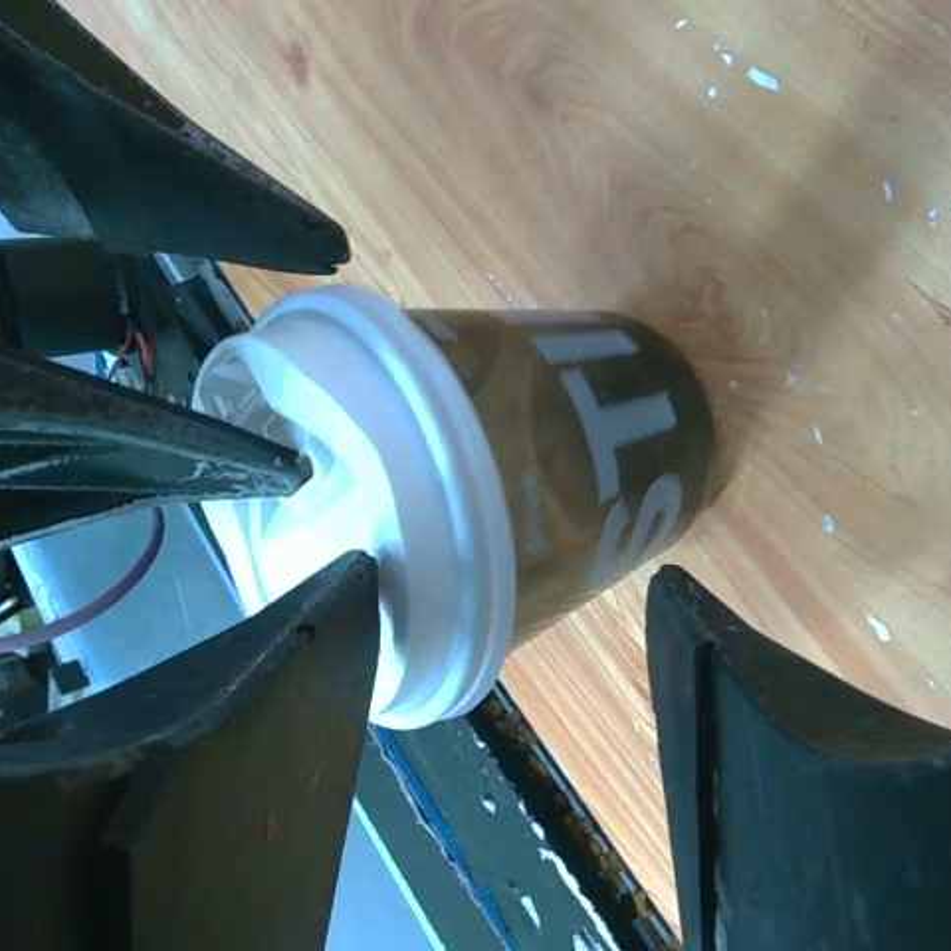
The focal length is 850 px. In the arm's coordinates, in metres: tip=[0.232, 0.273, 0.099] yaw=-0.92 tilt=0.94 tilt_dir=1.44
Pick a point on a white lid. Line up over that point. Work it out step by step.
White lid: pixel (333, 361)
Spot straight below the gripper: (510, 573)
Offset right in the image: about -0.027 m
Offset up in the image: about 0.037 m
Image right, in the arm's axes = (cos(yaw), sin(yaw)) = (cos(-0.92), sin(-0.92)) = (0.606, -0.796)
Image up, in the arm's axes = (-sin(yaw), cos(yaw)) = (0.796, 0.606)
Move = offset right * image right + offset up * image up = -0.027 * (0.606, -0.796) + 0.037 * (0.796, 0.606) = (0.013, 0.044) m
New position = tip + move = (0.232, 0.273) + (0.013, 0.044) = (0.245, 0.317) m
Distance to move = sqrt(0.013^2 + 0.044^2) = 0.046 m
Lined up already (within 0.02 m)? 0.046 >= 0.02, so no
